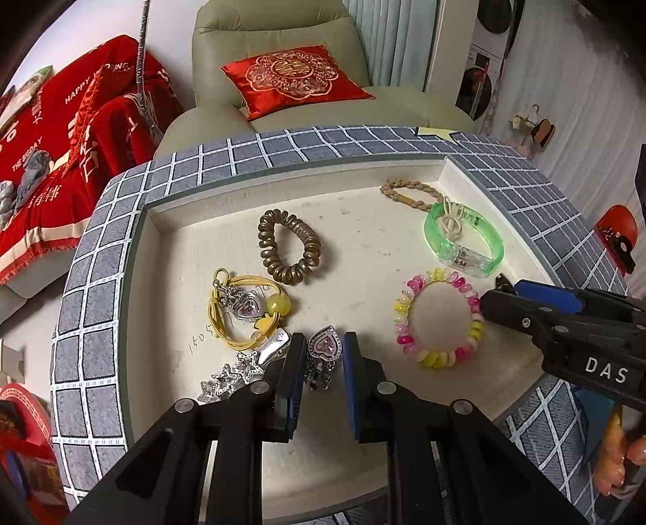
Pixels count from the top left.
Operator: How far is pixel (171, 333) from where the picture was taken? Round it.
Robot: 5 in, roughly.
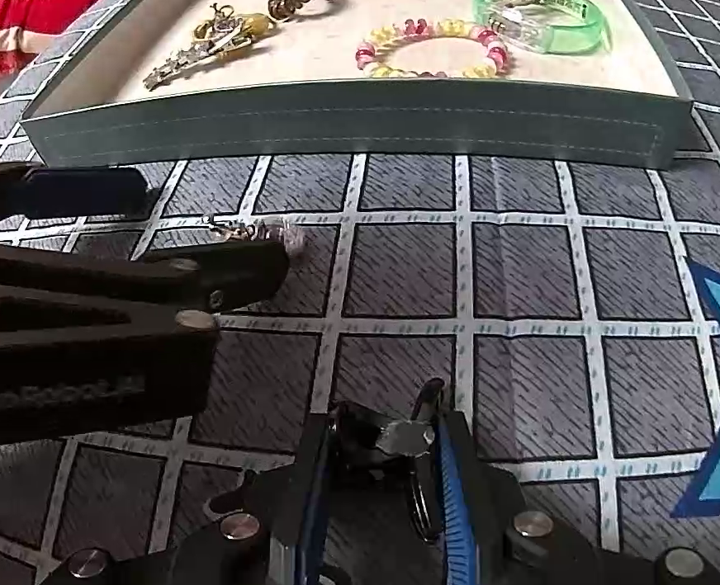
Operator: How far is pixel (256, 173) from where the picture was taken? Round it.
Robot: 8 in, roughly.
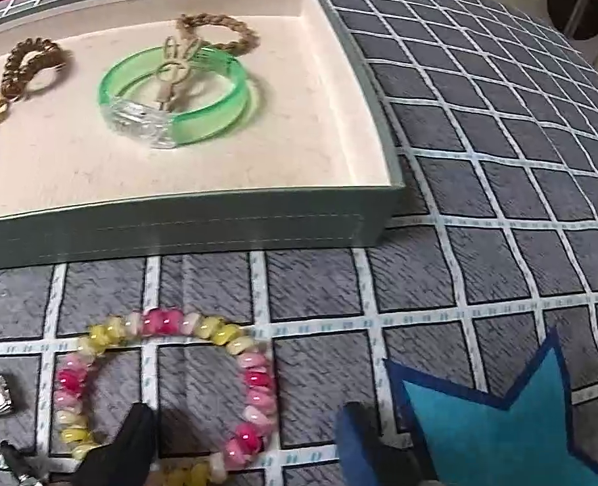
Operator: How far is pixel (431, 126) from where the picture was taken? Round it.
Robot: 8 in, roughly.
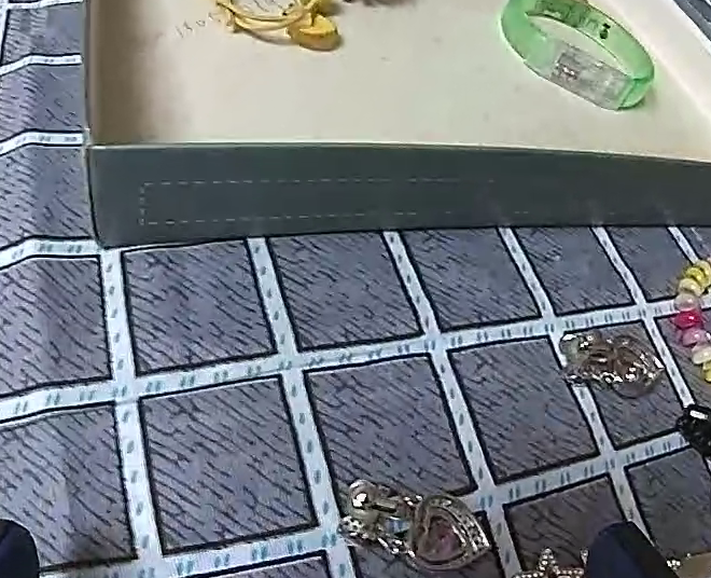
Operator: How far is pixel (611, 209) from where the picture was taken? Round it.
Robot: 8 in, roughly.
